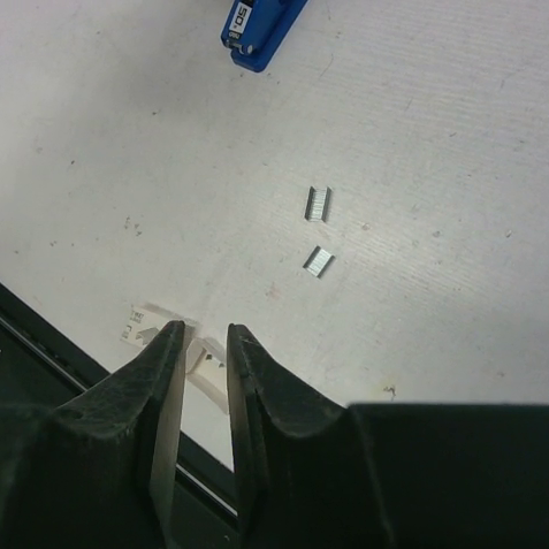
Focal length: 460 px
The axial distance from the jaws to the blue stapler located at (258, 23) is 26.8 centimeters.
The side-to-side move that centers the gripper on the blue stapler located at (258, 23) is 3.5 centimeters to the right.
